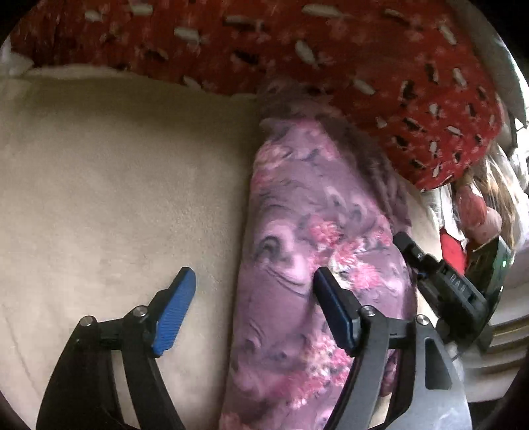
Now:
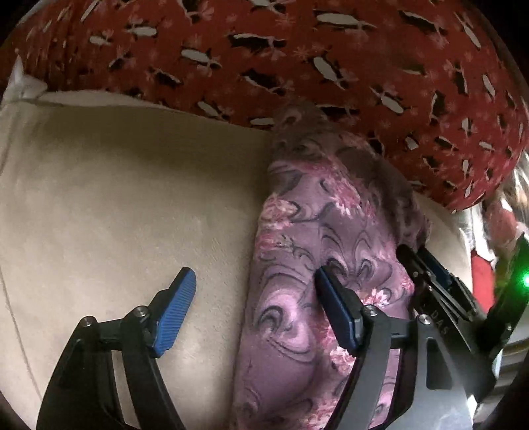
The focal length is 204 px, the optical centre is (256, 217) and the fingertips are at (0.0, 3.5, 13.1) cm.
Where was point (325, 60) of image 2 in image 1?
[306, 45]
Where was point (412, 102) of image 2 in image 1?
[382, 85]
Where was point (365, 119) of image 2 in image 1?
[338, 98]
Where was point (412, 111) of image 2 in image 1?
[382, 93]
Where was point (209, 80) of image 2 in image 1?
[197, 56]
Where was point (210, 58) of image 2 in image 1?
[200, 37]
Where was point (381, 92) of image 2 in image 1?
[354, 76]
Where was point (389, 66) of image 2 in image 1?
[364, 54]
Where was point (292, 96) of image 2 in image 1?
[272, 75]
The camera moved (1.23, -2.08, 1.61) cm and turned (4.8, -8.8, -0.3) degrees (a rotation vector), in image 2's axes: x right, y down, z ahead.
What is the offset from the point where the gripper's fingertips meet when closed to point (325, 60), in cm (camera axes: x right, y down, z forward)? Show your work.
Same point in image 1: (306, 45)
Lens distortion: too large to triangulate
Depth by eye ~ 13.9 cm
Right of the camera ~ 6.4 cm
Down from the camera ~ -14.5 cm
Offset = (right, down, depth) - fingertips = (6.4, -14.5, 13.9) - (0.0, 3.5, 13.1) = (6.4, -18.0, 0.8) cm
Would the fingertips close on that exact spot? no
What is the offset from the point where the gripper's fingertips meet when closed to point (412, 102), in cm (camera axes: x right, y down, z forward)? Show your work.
Same point in image 1: (382, 85)
Lens distortion: too large to triangulate
Depth by eye ~ 14.6 cm
Right of the camera ~ 17.0 cm
Down from the camera ~ -12.5 cm
Offset = (right, down, depth) - fingertips = (17.0, -12.5, 14.6) - (0.0, 3.5, 13.1) = (17.0, -16.0, 1.5) cm
Would the fingertips close on that exact spot? no
